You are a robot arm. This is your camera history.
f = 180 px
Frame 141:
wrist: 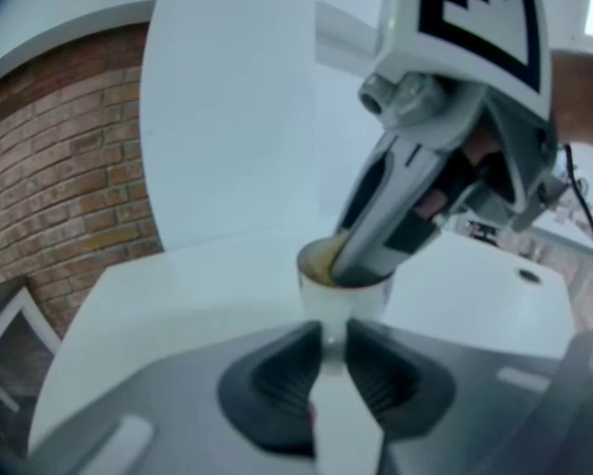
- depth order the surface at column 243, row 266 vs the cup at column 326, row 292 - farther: The surface at column 243, row 266
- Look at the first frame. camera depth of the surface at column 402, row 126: 6.6 centimetres
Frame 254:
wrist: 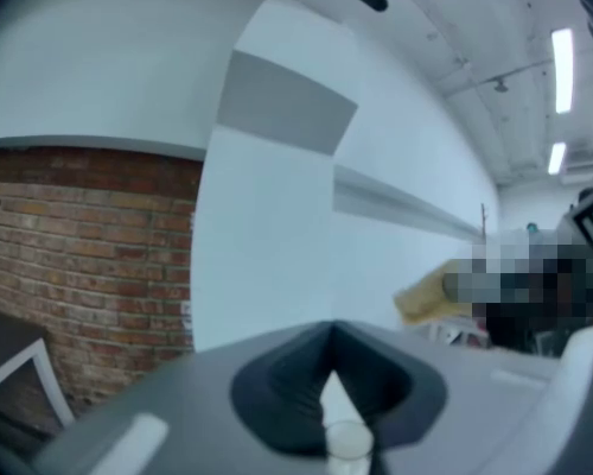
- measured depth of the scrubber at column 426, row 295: 14.9 centimetres
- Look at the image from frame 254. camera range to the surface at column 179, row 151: 46.1 centimetres
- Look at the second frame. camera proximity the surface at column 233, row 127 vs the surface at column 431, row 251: The surface at column 233, row 127
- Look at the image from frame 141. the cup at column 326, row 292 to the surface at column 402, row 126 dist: 10.5 centimetres
